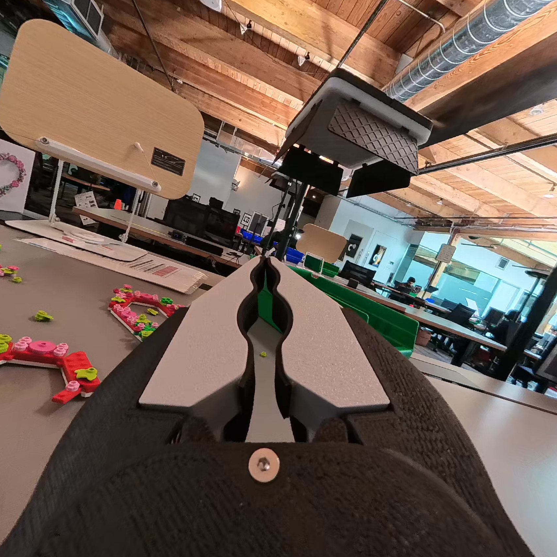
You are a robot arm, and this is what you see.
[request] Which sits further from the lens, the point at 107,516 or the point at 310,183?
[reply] point at 310,183
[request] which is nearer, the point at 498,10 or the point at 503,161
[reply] point at 498,10
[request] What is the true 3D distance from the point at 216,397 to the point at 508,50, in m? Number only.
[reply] 3.284
